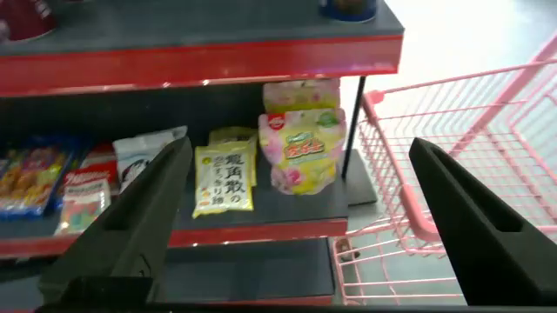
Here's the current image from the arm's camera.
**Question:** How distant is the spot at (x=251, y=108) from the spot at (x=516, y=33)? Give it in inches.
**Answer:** 97.6 inches

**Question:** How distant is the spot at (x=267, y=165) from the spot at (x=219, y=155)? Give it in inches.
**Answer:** 4.7 inches

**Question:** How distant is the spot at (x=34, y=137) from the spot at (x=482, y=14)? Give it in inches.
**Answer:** 119.2 inches

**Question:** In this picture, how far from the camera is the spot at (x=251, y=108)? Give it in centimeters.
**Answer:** 73.5 centimeters

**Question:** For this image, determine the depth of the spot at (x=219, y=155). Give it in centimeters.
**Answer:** 69.4 centimeters

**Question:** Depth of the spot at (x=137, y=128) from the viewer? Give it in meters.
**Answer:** 0.763 meters

